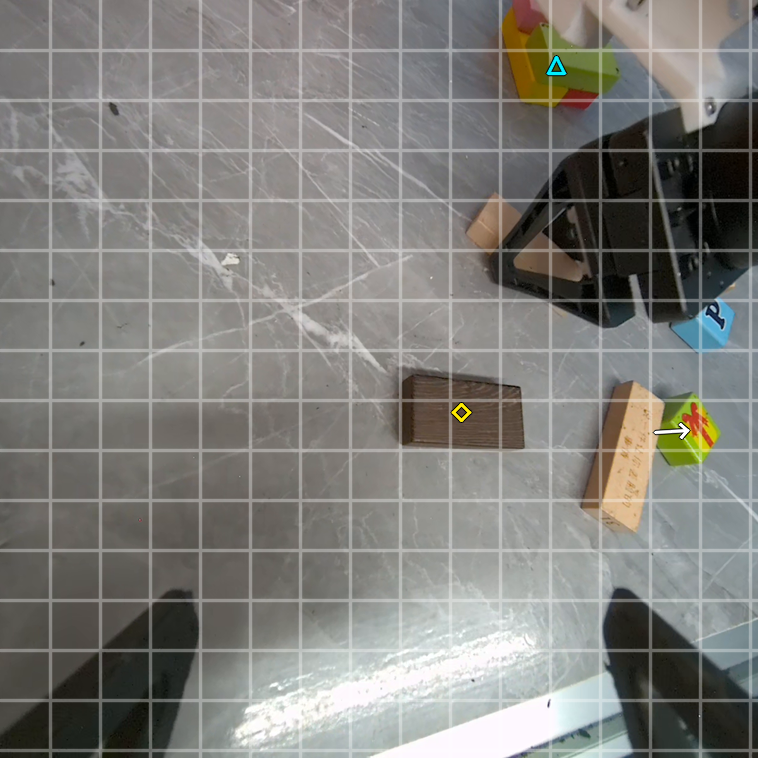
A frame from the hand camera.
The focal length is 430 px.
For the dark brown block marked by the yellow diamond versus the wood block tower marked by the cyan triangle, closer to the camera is the dark brown block.
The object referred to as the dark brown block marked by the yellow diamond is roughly 2.4 inches long.
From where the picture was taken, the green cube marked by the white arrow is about 9.5 inches away.
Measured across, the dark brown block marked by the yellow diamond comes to 1.3 inches.
